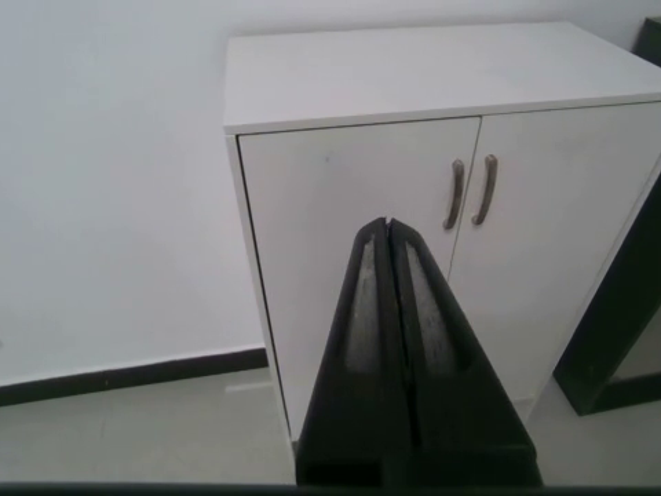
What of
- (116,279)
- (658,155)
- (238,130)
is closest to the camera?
(238,130)

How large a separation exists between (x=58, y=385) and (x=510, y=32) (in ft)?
4.011

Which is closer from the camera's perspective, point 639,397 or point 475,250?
point 475,250

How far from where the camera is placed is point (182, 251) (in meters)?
0.923

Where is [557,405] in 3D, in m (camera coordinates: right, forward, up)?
(0.579, 1.120, -0.403)

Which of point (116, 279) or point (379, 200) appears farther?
point (116, 279)

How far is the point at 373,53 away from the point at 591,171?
31.8 centimetres

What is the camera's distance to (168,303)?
1014 mm

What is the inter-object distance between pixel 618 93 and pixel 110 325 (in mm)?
1036

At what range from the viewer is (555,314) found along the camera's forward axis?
0.768 meters

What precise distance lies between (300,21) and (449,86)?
294 millimetres

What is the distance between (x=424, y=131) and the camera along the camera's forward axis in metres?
0.480

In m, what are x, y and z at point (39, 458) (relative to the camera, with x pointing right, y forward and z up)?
(-0.664, 1.056, -0.481)

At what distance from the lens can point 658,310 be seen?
2.655 feet

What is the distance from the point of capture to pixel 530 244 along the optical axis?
0.634m

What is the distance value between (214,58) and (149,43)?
9.1 cm

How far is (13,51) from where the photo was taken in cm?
65.5

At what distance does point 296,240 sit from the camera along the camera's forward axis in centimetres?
54.2

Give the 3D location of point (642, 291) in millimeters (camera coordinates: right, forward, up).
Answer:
(589, 822, -82)

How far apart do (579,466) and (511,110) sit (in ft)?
3.091

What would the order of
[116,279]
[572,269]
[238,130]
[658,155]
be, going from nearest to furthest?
[238,130] → [658,155] → [572,269] → [116,279]

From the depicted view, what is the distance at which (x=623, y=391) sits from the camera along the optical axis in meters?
1.052

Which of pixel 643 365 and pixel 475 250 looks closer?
pixel 475 250
